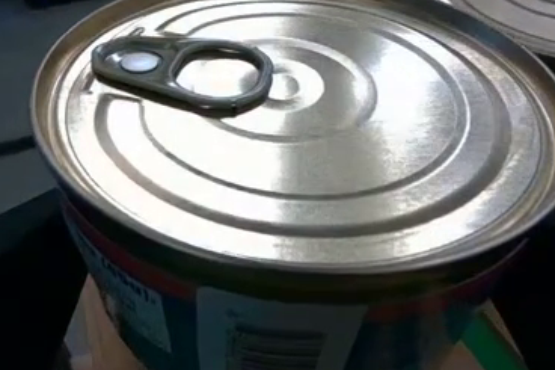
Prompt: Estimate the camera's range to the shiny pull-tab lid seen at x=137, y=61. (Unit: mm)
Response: 93 mm

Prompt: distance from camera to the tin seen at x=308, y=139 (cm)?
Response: 8.2 cm

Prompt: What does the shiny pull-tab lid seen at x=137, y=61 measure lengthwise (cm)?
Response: 3.3 cm

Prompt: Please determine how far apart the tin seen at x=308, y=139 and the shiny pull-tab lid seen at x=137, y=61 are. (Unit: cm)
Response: 3.6 cm

